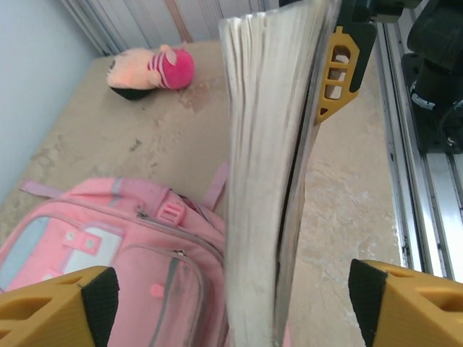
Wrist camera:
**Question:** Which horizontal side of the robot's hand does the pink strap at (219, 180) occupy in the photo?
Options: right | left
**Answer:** left

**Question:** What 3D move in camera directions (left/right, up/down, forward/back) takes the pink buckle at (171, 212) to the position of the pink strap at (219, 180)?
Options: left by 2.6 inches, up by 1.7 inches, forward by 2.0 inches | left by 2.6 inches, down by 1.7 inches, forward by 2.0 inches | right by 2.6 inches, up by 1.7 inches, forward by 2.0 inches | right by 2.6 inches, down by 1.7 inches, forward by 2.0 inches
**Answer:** right by 2.6 inches, up by 1.7 inches, forward by 2.0 inches

